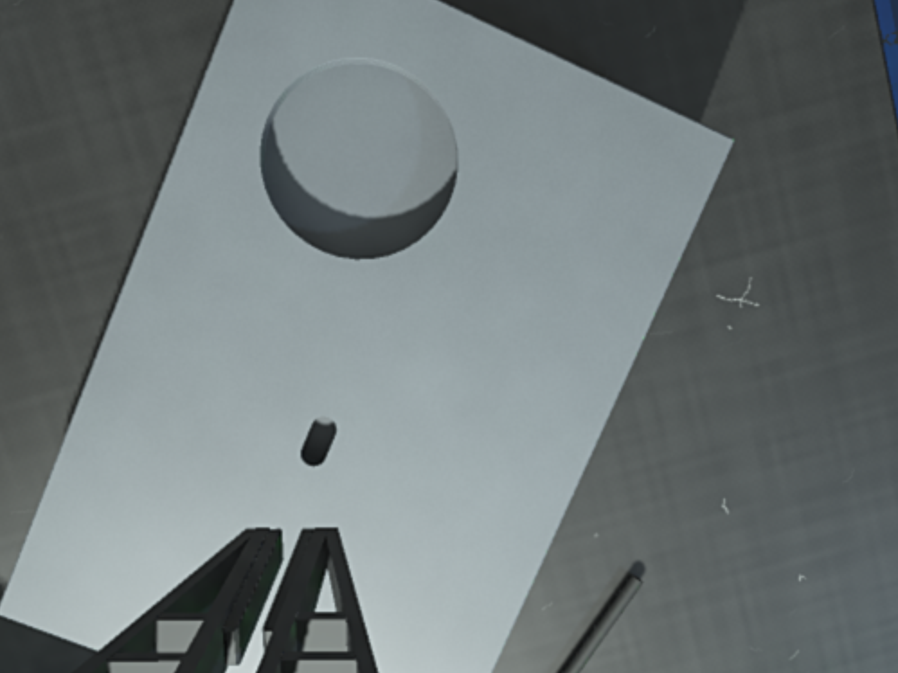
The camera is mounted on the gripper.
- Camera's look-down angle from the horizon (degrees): 84
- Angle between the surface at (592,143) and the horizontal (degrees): 0
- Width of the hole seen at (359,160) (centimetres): 5
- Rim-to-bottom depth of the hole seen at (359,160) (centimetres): 1
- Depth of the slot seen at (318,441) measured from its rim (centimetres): 1
